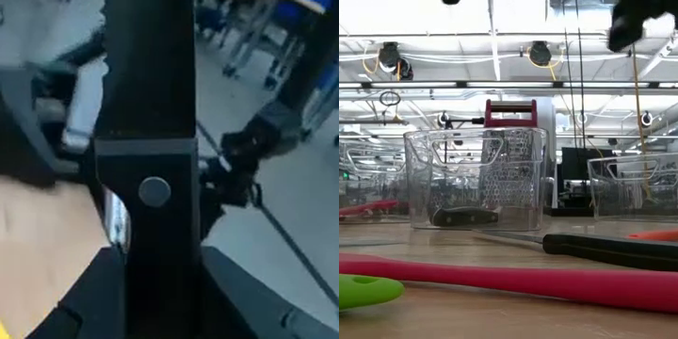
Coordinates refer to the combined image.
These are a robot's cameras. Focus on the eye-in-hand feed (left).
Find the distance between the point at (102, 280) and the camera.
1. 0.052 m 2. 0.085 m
2

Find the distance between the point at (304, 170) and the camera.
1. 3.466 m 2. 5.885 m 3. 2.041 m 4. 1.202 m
1

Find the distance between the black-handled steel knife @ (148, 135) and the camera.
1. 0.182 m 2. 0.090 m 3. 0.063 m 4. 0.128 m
2

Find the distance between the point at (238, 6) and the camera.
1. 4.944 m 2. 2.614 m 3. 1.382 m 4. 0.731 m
1

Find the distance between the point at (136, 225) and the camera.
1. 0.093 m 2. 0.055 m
1

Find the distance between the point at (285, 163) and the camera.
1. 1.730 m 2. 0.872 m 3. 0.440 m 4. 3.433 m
4

